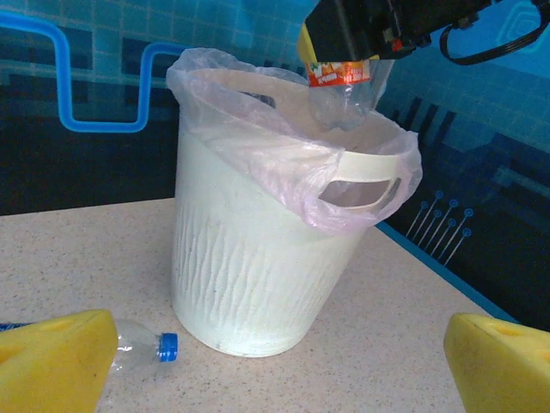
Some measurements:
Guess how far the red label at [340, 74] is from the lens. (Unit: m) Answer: 0.295m.
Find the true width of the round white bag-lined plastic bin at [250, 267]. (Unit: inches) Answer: 9.6in.
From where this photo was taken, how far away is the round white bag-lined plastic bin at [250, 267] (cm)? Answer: 33.0cm.
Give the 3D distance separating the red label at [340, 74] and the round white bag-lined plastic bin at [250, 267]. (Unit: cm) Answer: 19.8cm.
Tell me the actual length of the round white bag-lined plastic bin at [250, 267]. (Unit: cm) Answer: 37.5cm.
